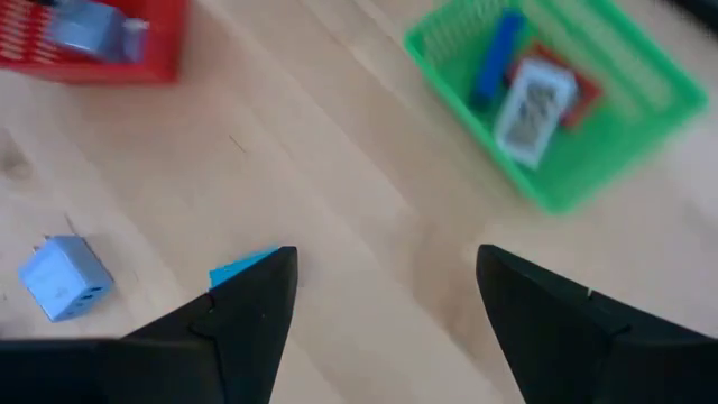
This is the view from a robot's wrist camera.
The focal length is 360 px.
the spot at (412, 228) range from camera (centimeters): 28
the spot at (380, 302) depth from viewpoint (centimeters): 28
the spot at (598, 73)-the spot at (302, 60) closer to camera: spot at (598, 73)
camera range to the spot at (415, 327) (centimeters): 27
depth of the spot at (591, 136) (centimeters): 26
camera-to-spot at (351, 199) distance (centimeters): 29
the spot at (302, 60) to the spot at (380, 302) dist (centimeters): 21
